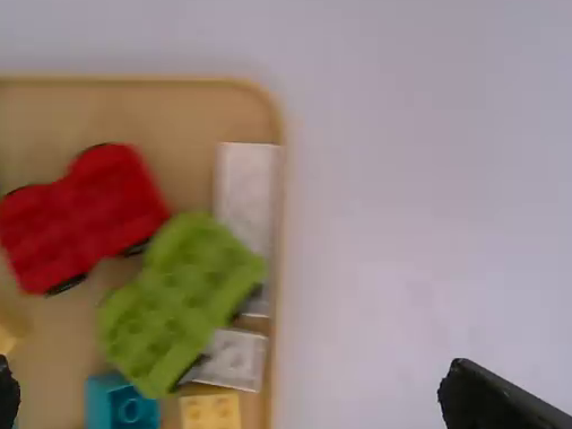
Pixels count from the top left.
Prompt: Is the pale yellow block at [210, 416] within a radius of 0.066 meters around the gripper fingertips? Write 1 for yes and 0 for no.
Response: 0

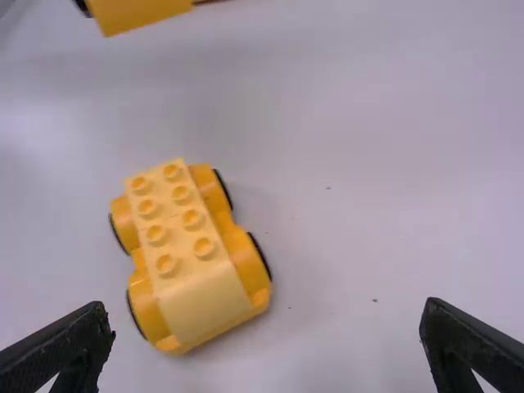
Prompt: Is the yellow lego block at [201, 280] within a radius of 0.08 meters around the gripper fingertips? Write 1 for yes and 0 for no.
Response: 1

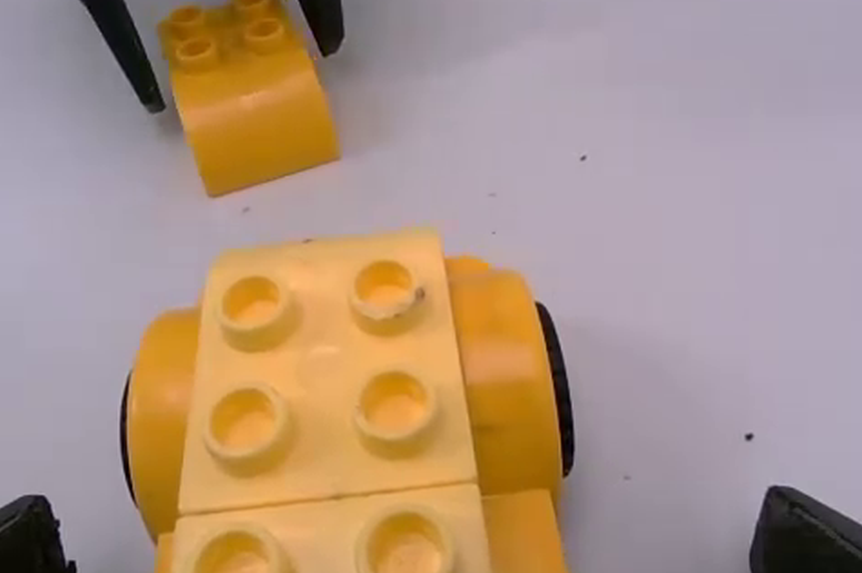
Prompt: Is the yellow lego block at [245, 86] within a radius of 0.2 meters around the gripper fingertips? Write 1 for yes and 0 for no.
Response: 1

